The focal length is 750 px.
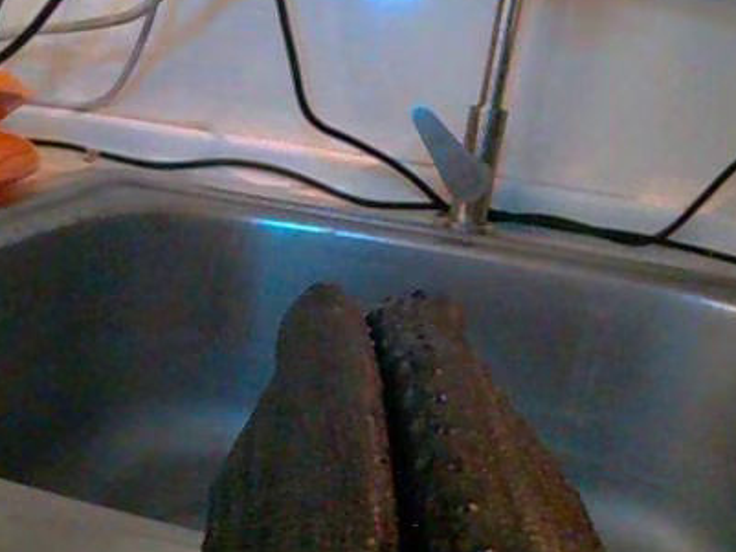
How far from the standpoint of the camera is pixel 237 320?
1.613ft

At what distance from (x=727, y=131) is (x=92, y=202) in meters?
0.446

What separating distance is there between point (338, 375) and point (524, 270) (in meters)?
0.423

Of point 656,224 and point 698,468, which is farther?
point 656,224

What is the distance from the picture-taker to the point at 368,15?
0.535m

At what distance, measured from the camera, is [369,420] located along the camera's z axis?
6.9 centimetres

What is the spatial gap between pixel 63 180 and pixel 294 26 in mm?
204

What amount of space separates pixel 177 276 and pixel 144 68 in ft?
0.630

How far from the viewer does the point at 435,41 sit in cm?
53.5

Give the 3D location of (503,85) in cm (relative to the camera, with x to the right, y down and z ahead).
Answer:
(9.0, -12.8, 49.5)

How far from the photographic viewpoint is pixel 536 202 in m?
0.564

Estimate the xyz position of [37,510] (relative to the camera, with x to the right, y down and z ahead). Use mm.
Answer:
(-73, 52, 157)

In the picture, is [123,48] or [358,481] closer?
[358,481]

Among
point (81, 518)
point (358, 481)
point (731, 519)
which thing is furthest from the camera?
point (731, 519)

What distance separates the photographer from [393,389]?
0.254ft

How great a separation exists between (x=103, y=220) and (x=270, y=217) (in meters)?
0.111

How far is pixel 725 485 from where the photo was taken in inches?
18.00

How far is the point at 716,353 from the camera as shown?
1.525 ft

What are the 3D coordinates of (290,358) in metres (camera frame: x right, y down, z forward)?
(-0.008, 0.009, 0.079)

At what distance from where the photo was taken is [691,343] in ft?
1.544

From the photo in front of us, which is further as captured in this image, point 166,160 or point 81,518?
point 166,160

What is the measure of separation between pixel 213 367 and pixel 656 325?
28.7 cm

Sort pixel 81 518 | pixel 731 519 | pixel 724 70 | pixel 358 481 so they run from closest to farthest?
pixel 358 481 < pixel 81 518 < pixel 731 519 < pixel 724 70
